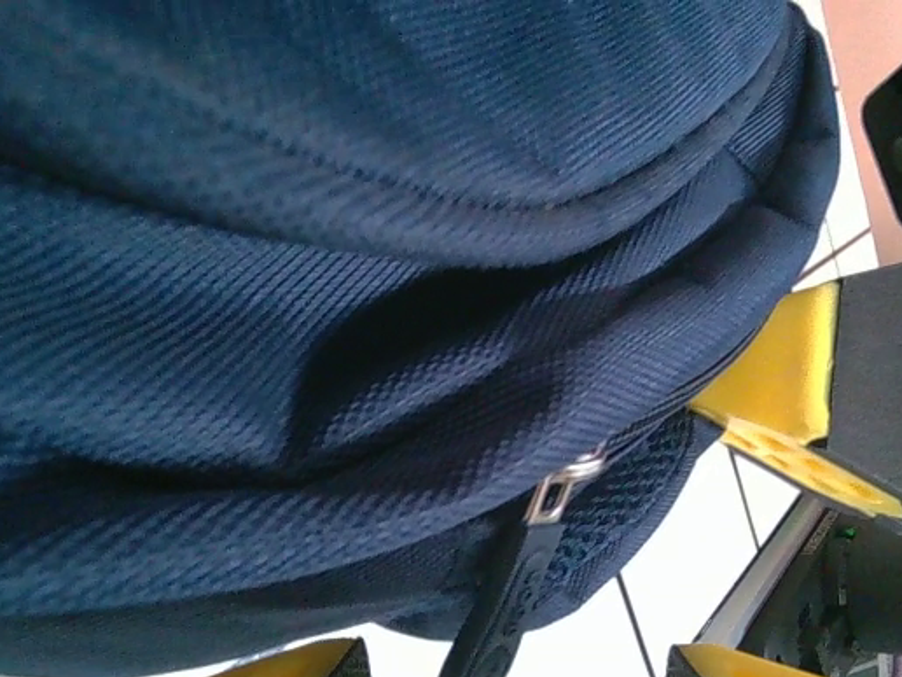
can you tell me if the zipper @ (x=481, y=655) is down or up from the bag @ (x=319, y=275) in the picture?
down

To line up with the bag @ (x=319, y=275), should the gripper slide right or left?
left

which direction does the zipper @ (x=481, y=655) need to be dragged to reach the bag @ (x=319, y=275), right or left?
left

